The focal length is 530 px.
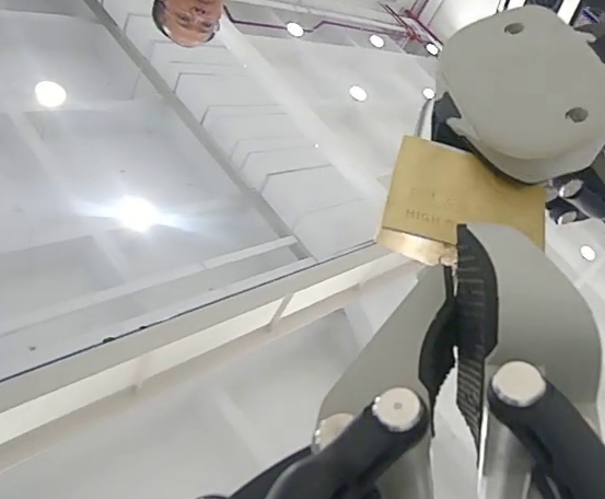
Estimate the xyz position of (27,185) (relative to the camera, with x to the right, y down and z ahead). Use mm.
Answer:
(-1781, -429, 3914)

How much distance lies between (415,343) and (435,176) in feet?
0.179

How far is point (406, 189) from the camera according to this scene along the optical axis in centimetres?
13.8

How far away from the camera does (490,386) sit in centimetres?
8.1

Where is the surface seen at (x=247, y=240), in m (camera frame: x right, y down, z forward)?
(-0.374, -0.081, 4.228)

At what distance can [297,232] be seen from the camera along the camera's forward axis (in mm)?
4276

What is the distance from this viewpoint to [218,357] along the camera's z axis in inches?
139.89

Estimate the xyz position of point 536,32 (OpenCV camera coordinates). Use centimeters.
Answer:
(7.0, -6.7, 14.7)

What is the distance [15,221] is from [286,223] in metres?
1.782

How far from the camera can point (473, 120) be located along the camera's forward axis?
0.455ft

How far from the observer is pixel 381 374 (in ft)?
0.321

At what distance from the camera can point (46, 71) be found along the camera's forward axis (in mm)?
4513

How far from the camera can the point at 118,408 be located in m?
3.193

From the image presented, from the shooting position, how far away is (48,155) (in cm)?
409.8
